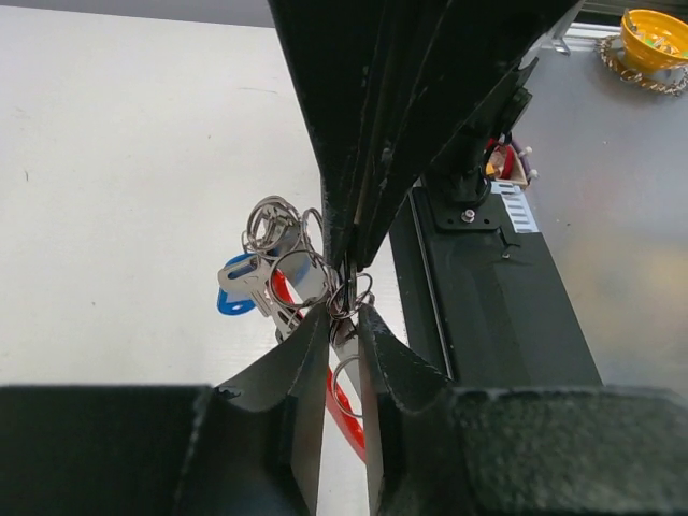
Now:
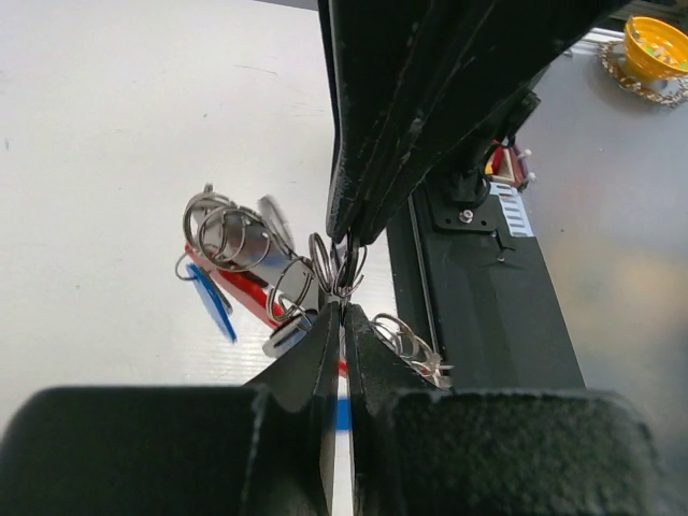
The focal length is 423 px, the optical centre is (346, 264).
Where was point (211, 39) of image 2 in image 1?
[213, 65]
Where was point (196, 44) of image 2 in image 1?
[199, 71]
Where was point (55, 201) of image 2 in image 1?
[71, 225]
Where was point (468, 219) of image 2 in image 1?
[470, 219]
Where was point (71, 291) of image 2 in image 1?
[88, 308]
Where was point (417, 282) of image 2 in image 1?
[423, 283]
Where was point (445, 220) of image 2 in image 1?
[447, 221]
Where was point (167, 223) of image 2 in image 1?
[176, 239]
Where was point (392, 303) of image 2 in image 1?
[398, 305]
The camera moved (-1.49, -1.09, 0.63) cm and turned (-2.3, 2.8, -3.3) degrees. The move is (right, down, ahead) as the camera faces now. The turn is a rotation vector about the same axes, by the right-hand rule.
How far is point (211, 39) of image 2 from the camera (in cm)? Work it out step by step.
Match in image 1: (213, 65)
Lens distortion: small
Corrected for the turn = (213, 65) rotated by (2.3, -2.8, 3.3) degrees = (200, 32)
Shift in x = 200 - 211 = -11 px
Pixels from centre = 200 - 346 = -146 px
Depth = (focal length * move right - pixels from centre * move ahead) / shift = (423 * (-1.49) - (-146) * 0.63) / (-11) = (-630.27 - (-91.98)) / (-11) = -538.29 / (-11) = 48.9 cm
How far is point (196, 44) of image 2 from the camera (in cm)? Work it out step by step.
Match in image 1: (199, 71)
Lens distortion: small
Corrected for the turn = (199, 71) rotated by (2.3, -2.8, 3.3) degrees = (185, 37)
Shift in x = 185 - 196 = -11 px
Pixels from centre = 185 - 346 = -161 px
Depth = (focal length * move right - pixels from centre * move ahead) / shift = (423 * (-1.49) - (-161) * 0.63) / (-11) = (-630.27 - (-101.43)) / (-11) = -528.84 / (-11) = 48.1 cm
